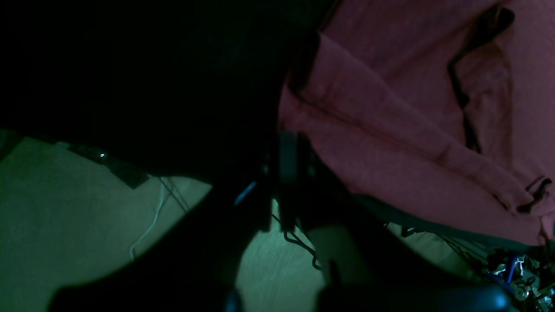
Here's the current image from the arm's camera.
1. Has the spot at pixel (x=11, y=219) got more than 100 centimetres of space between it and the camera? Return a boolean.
false
